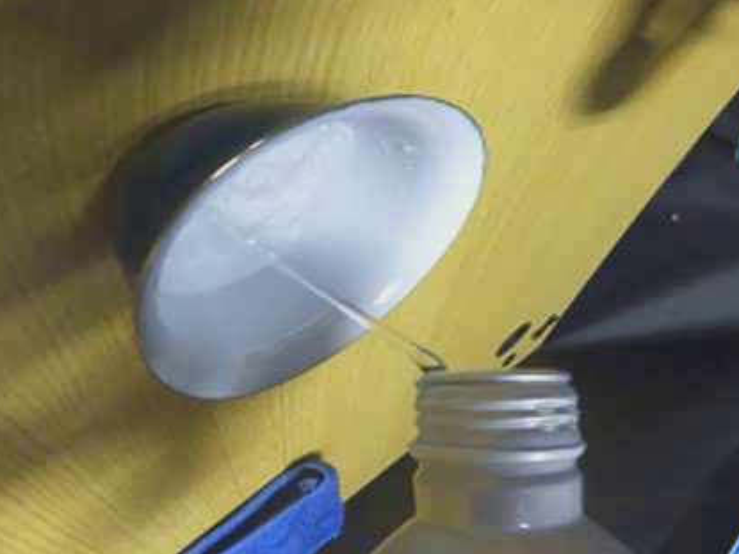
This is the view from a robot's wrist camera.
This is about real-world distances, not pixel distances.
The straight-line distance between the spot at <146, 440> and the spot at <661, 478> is 54 centimeters.
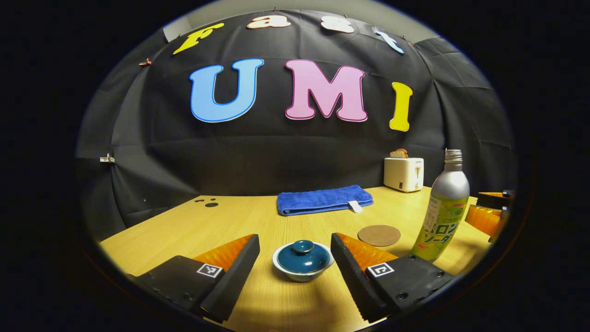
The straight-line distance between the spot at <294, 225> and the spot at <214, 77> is 71 centimeters.
